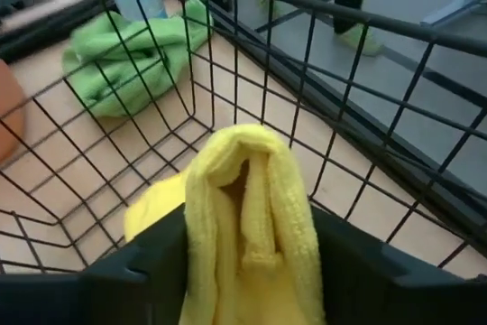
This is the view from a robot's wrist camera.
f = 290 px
What horizontal direction, left or right, takes the yellow towel at (253, 285) to the green towel at (93, 39) in this picture?
left
Does the green towel at (93, 39) need to move down or up in the image so that it reaches the yellow towel at (253, 285)?
down
Is the yellow towel at (253, 285) a place that the green towel at (93, 39) reaches by moving closer to the camera or farther from the camera?
closer
